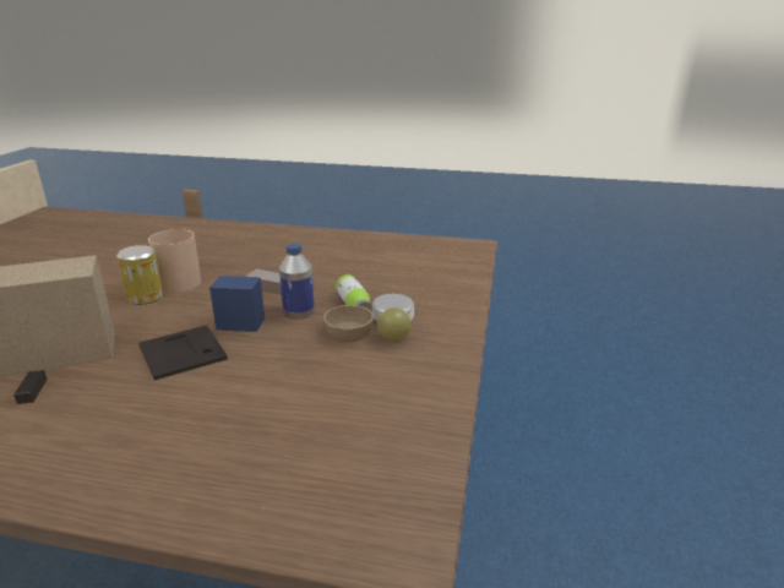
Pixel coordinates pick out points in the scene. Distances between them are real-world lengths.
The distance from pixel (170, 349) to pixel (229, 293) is 14.7 cm.
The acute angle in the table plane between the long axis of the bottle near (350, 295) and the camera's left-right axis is 68°.
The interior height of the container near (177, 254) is 11.1 cm.
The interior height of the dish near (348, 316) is 3.2 cm.
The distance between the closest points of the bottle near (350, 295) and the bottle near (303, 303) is 6.0 cm.
